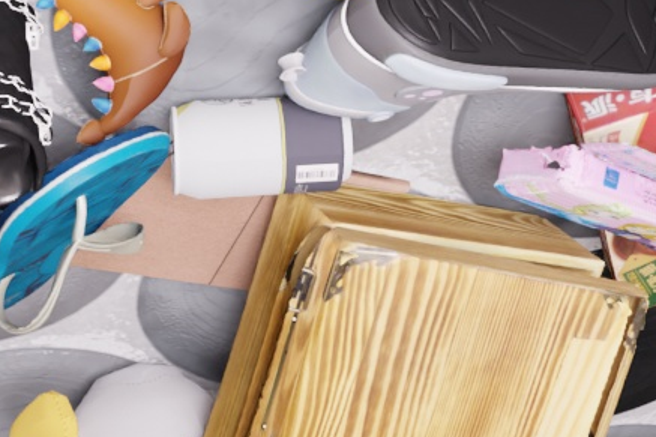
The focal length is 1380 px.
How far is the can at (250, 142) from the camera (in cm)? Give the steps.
Endpoints: (172, 151), (353, 143)
Actual size: about 11.9 cm
Apparent size = sqrt((353 - 172)^2 + (151 - 143)^2) = 181 px
Depth = focal length * actual size / apparent size = 1380 * 11.9 / 181 = 90.7 cm
